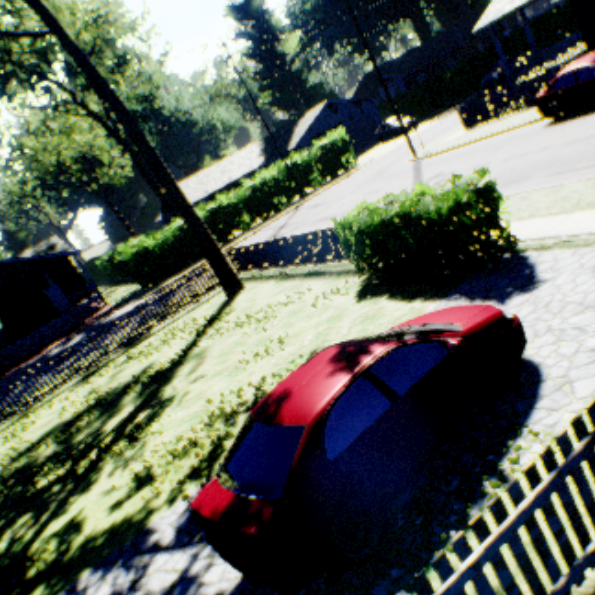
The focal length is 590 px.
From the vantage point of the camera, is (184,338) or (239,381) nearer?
(239,381)

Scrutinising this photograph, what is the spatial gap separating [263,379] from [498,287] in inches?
211

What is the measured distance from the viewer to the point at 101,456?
45.1ft

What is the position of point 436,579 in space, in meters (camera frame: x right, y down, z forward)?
(1.32, 2.68, 5.28)

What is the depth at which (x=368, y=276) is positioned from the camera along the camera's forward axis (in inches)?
641

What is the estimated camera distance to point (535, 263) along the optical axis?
11.0m

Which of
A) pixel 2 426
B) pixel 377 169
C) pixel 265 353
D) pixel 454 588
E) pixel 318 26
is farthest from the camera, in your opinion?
pixel 318 26

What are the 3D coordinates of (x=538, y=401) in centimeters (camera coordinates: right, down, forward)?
(300, 129, 698)

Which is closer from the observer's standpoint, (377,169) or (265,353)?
(265,353)

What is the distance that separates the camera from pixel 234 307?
21705mm

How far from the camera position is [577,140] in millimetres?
18255

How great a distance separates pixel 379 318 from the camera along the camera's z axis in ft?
41.6

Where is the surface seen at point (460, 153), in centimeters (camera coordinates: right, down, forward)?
(772, -668, 2774)

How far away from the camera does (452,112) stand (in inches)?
1890

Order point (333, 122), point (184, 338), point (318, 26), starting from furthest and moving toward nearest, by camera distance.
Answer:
point (318, 26), point (333, 122), point (184, 338)

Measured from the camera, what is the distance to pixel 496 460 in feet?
21.0

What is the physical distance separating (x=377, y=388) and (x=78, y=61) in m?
19.1

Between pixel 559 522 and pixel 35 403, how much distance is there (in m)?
23.3

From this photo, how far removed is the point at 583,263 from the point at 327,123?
51208 mm

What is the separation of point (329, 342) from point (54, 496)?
6.90m

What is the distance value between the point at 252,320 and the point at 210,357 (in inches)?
81.7

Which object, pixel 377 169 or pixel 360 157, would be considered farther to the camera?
pixel 360 157

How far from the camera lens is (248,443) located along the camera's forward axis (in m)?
6.61
